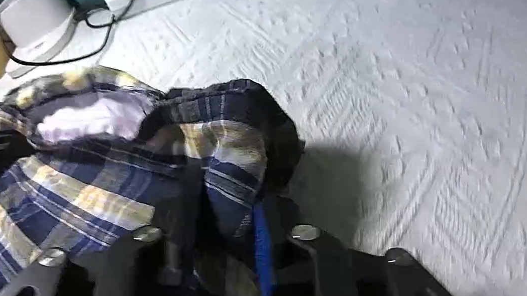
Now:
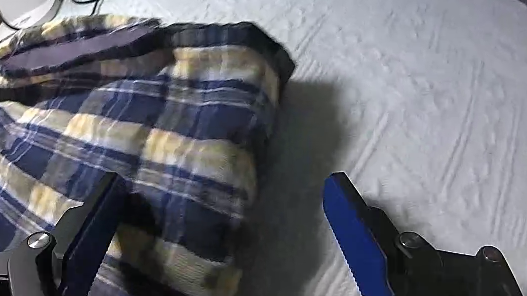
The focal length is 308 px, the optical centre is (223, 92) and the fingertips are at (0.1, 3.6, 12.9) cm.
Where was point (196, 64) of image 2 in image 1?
[202, 143]
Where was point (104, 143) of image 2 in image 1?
[115, 220]
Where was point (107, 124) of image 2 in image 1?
[123, 203]
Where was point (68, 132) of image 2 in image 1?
[77, 202]
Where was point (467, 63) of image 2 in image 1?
[518, 95]
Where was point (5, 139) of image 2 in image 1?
[15, 196]
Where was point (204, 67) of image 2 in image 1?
[210, 144]
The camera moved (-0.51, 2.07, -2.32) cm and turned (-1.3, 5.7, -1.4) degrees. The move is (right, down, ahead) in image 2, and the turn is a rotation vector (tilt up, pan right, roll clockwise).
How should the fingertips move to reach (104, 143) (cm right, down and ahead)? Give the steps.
Same point in image 1: (115, 220)
Lens distortion: too large to triangulate
Estimated depth ≈ 12.9 cm
Right of the camera ≈ -5.3 cm
Down from the camera ≈ 2.3 cm
From the fingertips = (right, down, depth) - fingertips = (-5.3, 2.3, 12.9) - (0.1, 3.6, 12.9) = (-5.4, -1.3, 0.0) cm
Is that point where the fingertips would close? no
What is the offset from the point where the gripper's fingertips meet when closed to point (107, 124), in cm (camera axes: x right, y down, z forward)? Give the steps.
Same point in image 1: (123, 203)
Lens distortion: too large to triangulate
Estimated depth ≈ 13.4 cm
Right of the camera ≈ -5.3 cm
Down from the camera ≈ 1.5 cm
From the fingertips = (right, down, depth) - fingertips = (-5.3, 1.5, 13.4) - (0.1, 3.6, 12.9) = (-5.4, -2.1, 0.5) cm
Is that point where the fingertips would close? no
